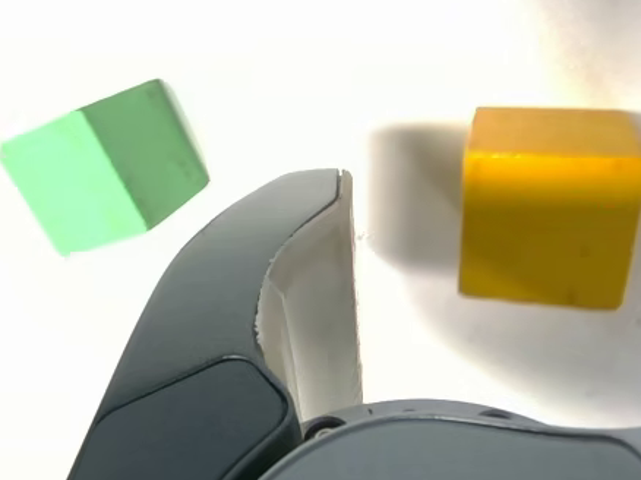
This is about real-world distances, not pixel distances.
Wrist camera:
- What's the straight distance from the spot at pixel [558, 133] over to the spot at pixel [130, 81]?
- 14.0 cm
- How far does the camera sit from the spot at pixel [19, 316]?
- 27.6 cm
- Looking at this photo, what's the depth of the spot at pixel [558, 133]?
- 13.9 cm
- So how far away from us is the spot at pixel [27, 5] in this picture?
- 19.6 cm
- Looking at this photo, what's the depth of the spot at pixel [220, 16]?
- 17.6 cm
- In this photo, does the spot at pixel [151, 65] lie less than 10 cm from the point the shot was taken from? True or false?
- false
